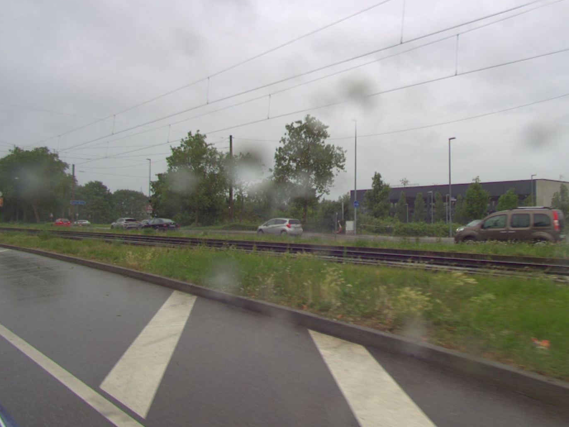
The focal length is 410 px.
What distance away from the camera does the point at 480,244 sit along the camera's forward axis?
1360 cm

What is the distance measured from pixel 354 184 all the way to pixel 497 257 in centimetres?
2479

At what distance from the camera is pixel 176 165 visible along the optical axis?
56153mm

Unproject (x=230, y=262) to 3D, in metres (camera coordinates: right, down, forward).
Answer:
(-1.18, 1.05, 9.22)

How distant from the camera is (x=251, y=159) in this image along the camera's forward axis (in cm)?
4747

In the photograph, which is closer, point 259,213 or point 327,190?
point 327,190

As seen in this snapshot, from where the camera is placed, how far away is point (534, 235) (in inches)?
587

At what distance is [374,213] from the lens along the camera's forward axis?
4739 centimetres

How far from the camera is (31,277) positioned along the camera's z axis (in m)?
10.4

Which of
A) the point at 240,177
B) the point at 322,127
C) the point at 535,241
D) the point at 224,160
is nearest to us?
the point at 535,241

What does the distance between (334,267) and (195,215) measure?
6500cm

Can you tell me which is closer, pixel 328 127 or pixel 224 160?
pixel 328 127

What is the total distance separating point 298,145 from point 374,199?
13820 millimetres

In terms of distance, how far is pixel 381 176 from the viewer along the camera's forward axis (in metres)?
47.5

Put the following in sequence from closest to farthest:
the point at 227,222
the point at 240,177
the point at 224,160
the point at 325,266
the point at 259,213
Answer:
the point at 325,266, the point at 240,177, the point at 227,222, the point at 224,160, the point at 259,213

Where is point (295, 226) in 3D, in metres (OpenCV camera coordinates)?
(0.85, 0.89, 29.85)

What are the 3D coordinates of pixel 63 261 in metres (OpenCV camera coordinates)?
(-6.99, 1.49, 13.83)

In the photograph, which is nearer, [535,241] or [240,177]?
[535,241]

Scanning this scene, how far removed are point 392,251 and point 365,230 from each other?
23969 millimetres

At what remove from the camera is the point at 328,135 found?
4090 cm

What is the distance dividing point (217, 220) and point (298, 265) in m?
50.5

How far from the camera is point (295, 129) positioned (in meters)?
39.2

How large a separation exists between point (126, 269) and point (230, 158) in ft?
161
